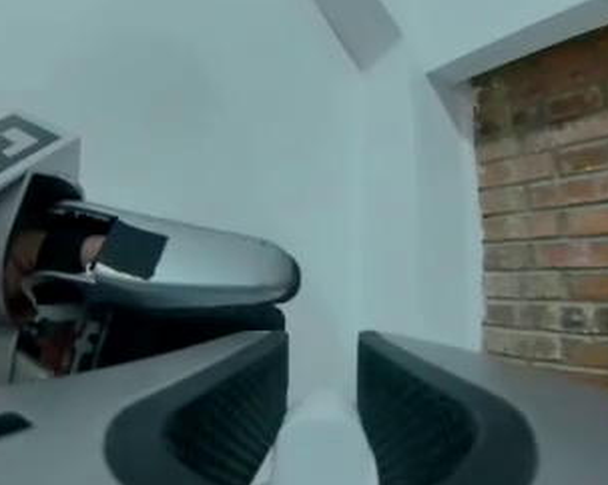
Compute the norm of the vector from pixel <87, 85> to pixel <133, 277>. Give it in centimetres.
~44.3cm
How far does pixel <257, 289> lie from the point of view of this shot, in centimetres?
Looks like 12.4cm.
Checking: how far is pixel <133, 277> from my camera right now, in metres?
Roughly 0.111m.
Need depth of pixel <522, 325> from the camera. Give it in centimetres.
The camera is 52.4cm from pixel <522, 325>.
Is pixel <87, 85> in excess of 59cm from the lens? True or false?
false
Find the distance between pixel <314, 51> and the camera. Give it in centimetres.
Maybe 58.7cm.
